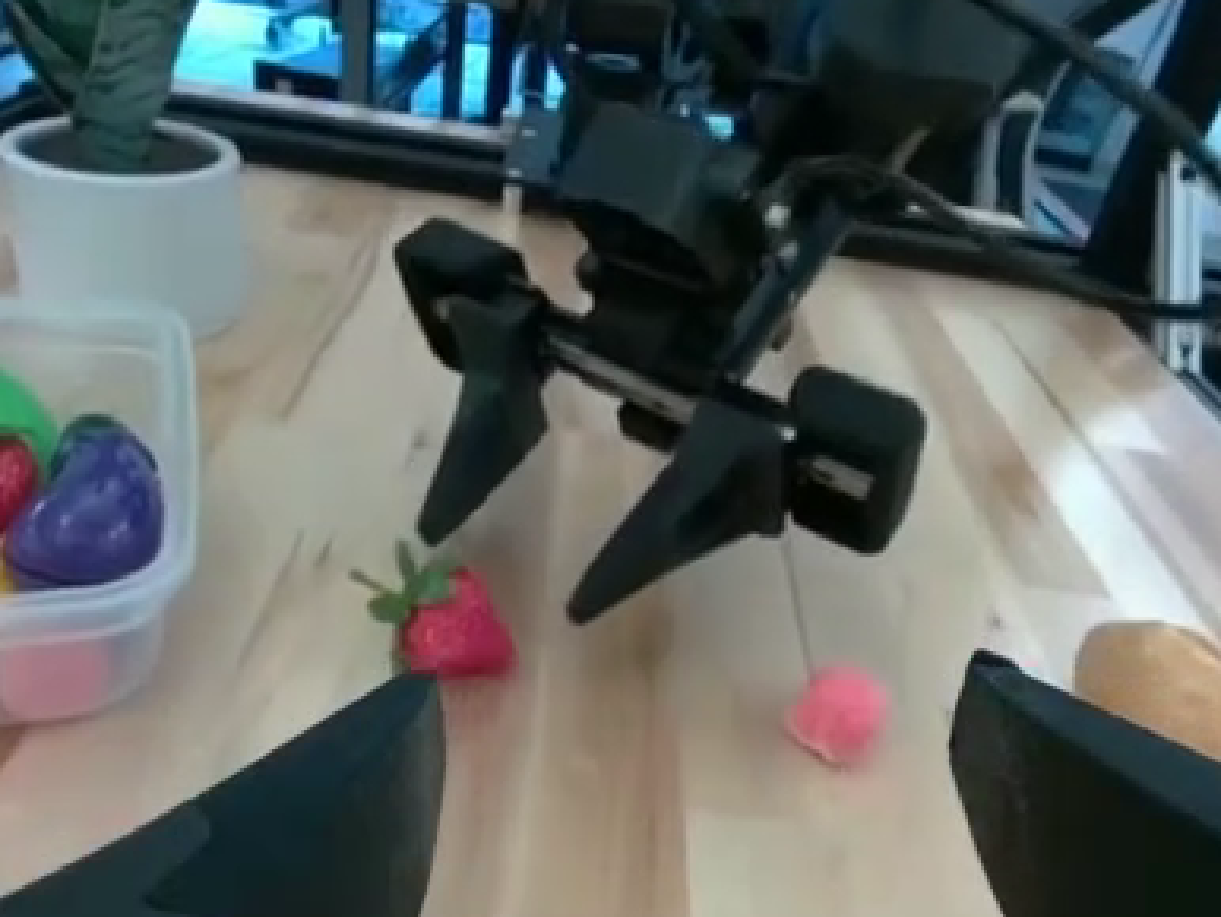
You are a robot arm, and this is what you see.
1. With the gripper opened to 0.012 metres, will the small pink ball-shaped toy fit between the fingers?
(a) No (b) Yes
(a)
